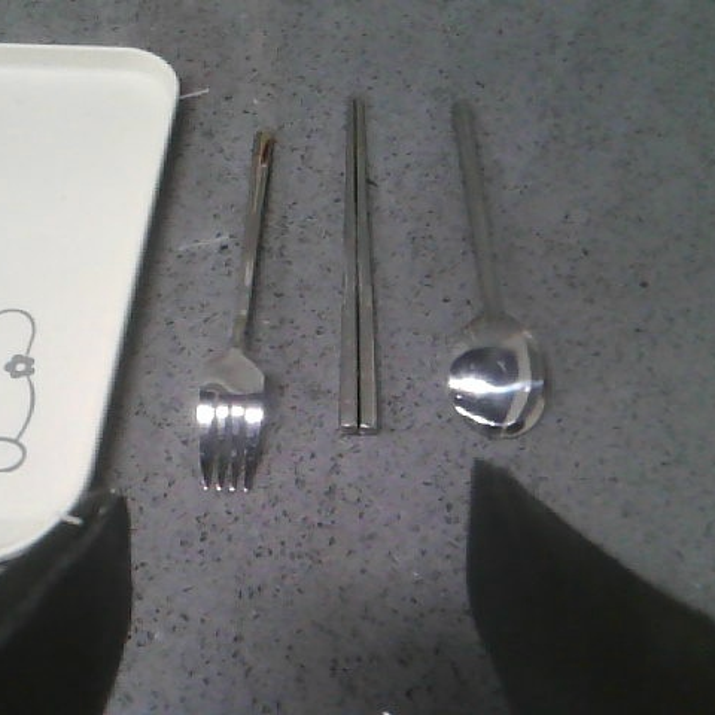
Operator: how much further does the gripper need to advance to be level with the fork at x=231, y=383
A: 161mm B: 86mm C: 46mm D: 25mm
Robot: A
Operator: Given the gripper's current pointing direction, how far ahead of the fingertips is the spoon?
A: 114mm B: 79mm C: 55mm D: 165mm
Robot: D
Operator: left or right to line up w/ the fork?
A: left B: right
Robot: A
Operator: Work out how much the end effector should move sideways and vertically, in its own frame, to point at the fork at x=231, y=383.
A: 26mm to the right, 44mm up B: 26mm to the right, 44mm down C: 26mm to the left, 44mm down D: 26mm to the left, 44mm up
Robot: C
